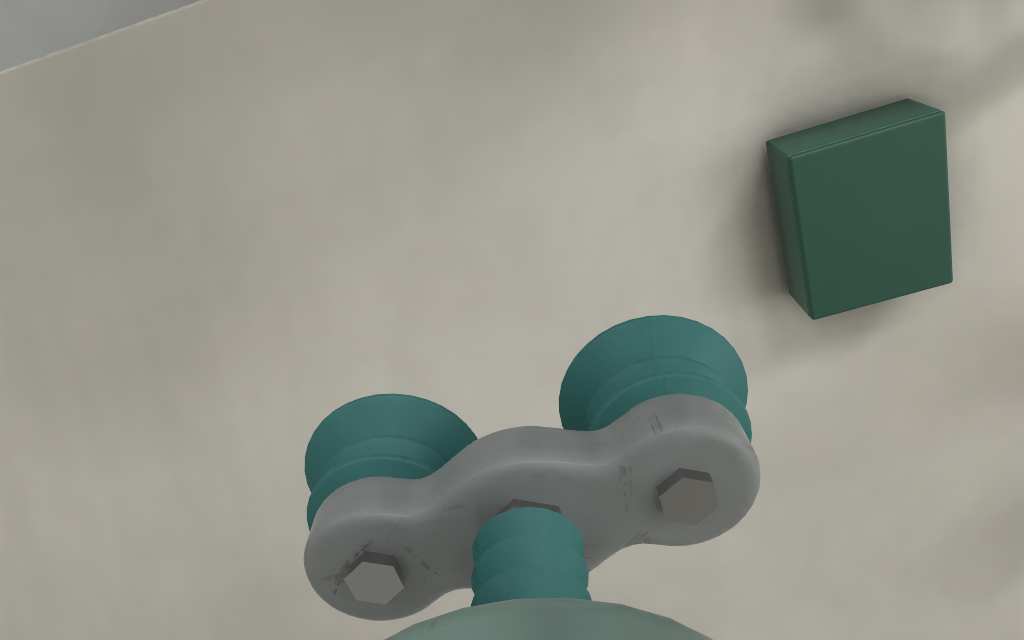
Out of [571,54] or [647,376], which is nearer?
[647,376]

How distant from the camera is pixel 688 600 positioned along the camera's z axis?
1.895 ft

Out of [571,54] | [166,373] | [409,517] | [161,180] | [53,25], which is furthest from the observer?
[53,25]

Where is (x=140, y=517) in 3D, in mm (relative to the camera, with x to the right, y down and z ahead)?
(-267, 142, 532)

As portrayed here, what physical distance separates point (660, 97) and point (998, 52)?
0.183m

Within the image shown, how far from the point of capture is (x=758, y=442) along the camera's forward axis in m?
0.512

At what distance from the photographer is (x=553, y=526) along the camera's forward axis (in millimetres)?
103

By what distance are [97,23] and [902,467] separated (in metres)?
1.272

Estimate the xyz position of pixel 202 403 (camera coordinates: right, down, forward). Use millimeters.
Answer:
(-205, 55, 490)

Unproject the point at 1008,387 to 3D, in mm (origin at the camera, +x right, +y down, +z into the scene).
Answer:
(332, 45, 495)

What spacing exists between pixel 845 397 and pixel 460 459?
451 millimetres

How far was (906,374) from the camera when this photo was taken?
19.27 inches

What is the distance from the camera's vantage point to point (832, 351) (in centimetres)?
48.1

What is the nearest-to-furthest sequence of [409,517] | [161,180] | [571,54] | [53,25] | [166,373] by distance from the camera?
[409,517] → [571,54] → [161,180] → [166,373] → [53,25]

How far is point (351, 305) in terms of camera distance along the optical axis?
461mm

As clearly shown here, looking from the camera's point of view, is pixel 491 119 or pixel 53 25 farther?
pixel 53 25

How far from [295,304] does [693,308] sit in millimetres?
249

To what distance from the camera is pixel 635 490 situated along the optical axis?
0.107 meters

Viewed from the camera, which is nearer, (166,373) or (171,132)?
(171,132)

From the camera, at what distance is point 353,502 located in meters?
0.110

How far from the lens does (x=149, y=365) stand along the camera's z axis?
0.477 m

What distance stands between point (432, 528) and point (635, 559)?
485mm

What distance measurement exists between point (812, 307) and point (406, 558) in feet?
1.202
